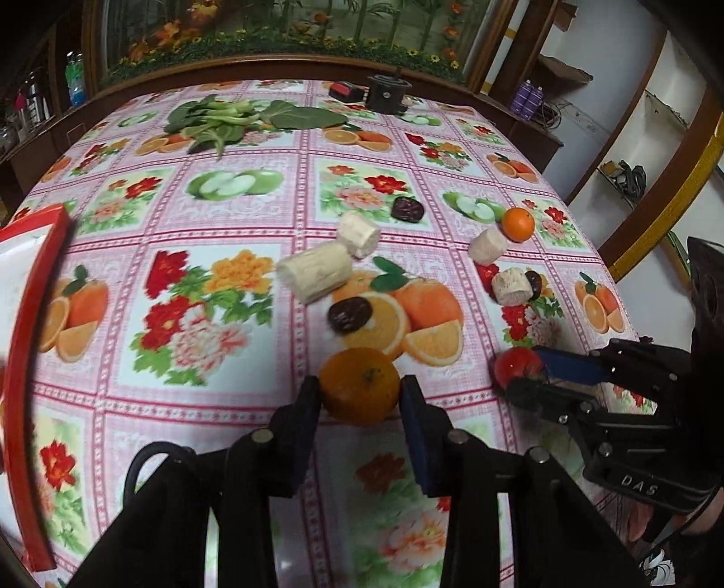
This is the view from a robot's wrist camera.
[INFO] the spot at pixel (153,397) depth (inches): 4.4
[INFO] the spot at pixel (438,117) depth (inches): 15.5
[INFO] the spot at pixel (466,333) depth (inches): 6.9
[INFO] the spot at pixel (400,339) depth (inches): 6.4
